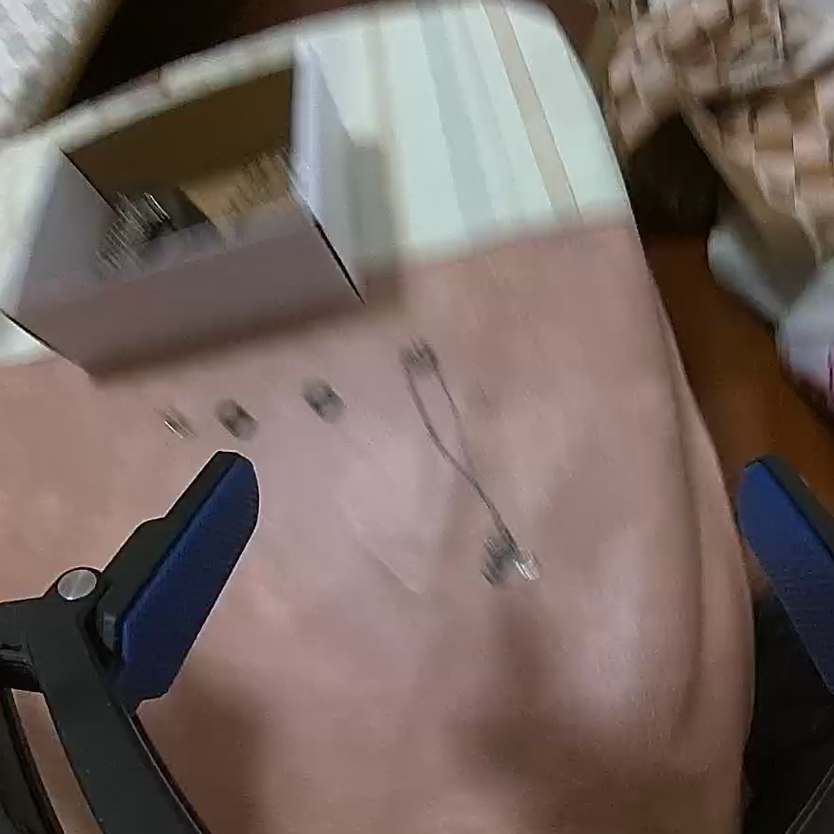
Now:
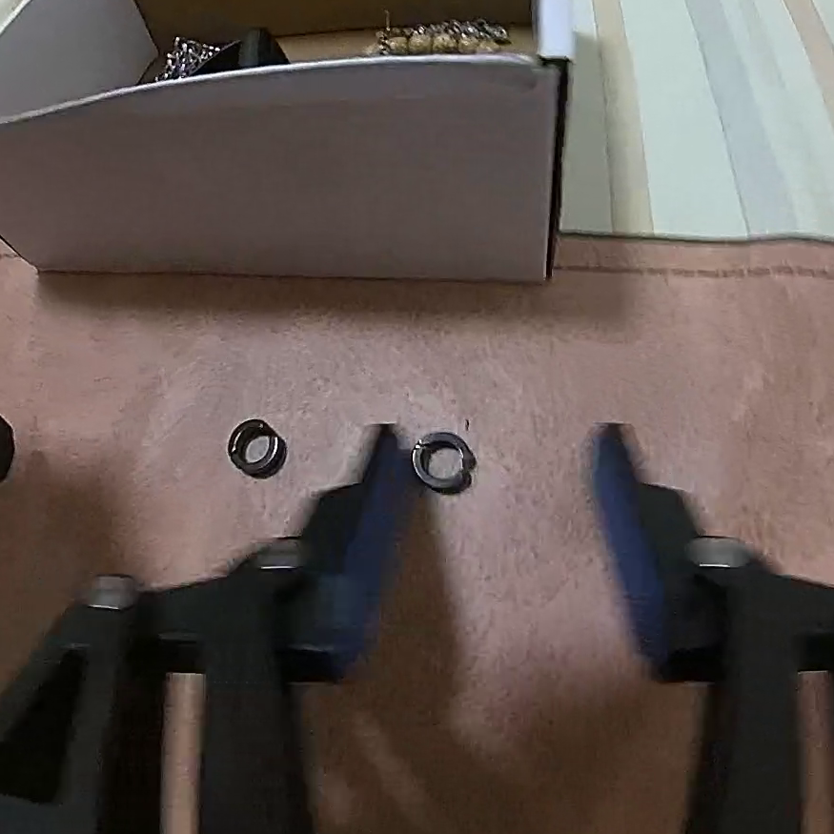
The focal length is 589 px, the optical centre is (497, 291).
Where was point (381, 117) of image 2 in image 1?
[249, 254]
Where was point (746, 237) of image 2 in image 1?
[468, 246]
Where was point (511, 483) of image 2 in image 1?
[357, 404]
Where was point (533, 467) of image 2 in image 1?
[366, 394]
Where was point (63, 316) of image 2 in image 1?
[111, 391]
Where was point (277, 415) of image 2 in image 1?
[243, 403]
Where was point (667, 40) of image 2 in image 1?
[421, 126]
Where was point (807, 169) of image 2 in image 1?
[510, 189]
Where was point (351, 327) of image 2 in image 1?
[269, 350]
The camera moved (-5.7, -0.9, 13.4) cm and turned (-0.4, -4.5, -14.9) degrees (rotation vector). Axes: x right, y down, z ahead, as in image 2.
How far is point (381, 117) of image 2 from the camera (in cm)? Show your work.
In image 1: (249, 254)
Lens distortion: too large to triangulate
Estimated depth: about 10.4 cm
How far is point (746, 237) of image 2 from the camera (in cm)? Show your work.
In image 1: (468, 246)
Lens distortion: too large to triangulate
Estimated depth: about 15.7 cm
